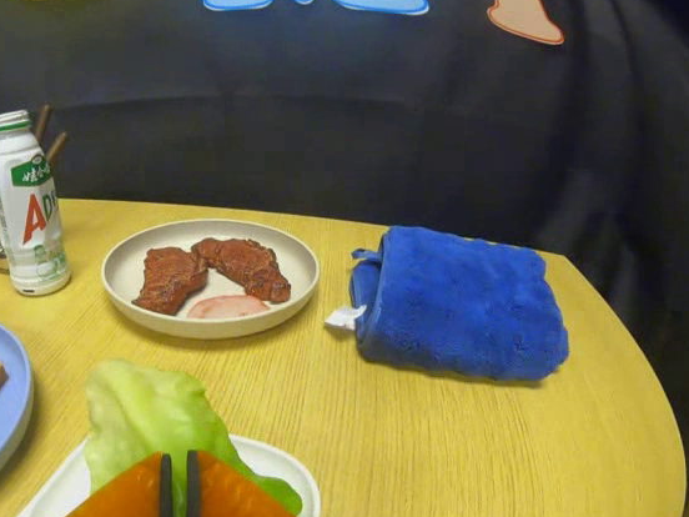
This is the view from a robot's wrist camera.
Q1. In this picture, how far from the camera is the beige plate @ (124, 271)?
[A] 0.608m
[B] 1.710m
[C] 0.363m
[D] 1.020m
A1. [C]

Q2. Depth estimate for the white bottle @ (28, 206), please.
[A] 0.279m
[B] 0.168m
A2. [A]

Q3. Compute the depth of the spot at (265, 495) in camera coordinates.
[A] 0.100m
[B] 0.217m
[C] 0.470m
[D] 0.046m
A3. [A]

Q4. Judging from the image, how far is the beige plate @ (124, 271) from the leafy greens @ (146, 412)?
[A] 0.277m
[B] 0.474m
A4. [A]

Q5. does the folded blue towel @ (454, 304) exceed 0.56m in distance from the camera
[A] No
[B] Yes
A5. [A]

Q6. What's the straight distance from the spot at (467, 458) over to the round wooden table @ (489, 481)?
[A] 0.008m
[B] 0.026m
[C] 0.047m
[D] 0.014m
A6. [B]

